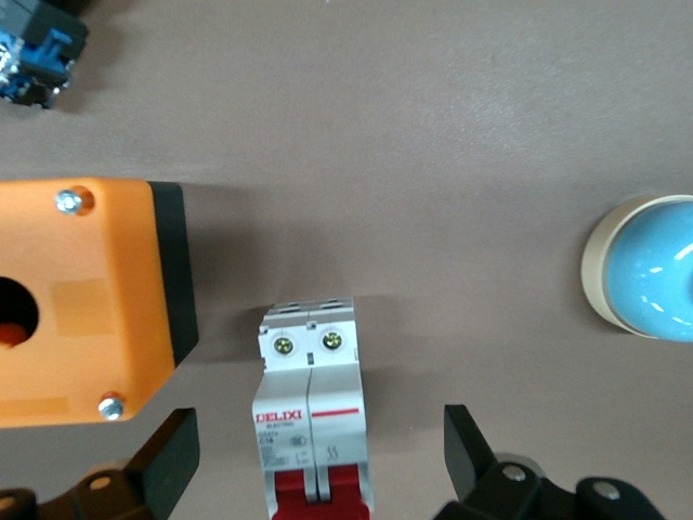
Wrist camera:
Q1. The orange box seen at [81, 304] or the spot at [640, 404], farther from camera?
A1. Of the two, the orange box seen at [81, 304] and the spot at [640, 404], the farther is the spot at [640, 404].

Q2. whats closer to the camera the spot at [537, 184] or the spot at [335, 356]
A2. Between the spot at [335, 356] and the spot at [537, 184], the nearer to the camera turns out to be the spot at [335, 356].

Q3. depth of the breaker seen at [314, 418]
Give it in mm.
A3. The estimated depth of the breaker seen at [314, 418] from the camera is 133 mm.

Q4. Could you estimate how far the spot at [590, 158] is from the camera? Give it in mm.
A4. As far as I can tell, the spot at [590, 158] is 182 mm from the camera.

